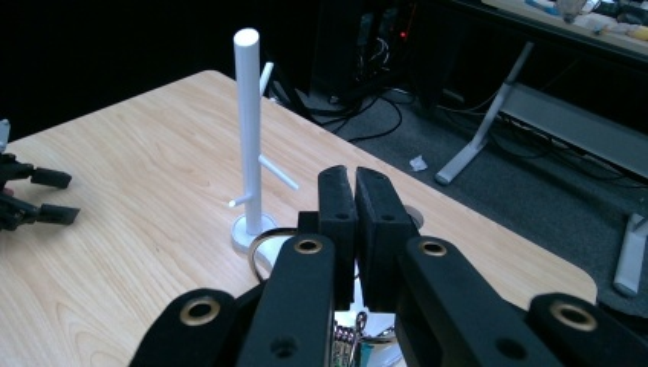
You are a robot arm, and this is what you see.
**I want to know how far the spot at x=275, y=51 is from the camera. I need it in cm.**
152.4 cm

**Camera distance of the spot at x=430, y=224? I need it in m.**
0.481 m

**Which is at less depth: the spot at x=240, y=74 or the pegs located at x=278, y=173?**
The spot at x=240, y=74

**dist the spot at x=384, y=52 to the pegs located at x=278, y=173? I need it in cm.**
177.5 cm

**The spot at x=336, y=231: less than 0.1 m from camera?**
Yes

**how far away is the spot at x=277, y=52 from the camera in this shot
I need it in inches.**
60.4 in

